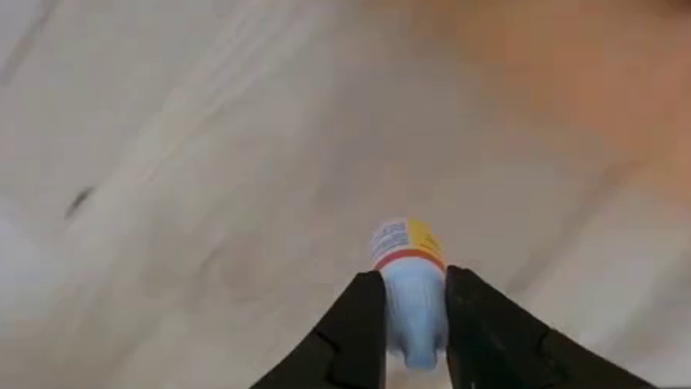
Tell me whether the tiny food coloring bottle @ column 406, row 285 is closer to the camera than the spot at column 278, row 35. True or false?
True.
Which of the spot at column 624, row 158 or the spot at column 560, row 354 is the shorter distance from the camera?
Looks like the spot at column 560, row 354.
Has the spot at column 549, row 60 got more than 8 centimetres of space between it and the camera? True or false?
True.
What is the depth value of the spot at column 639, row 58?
Estimated at 16.8 centimetres.
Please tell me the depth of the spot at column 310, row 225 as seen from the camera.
Looks like 18.1 centimetres.
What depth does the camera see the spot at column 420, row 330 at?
It's 9.2 centimetres away.
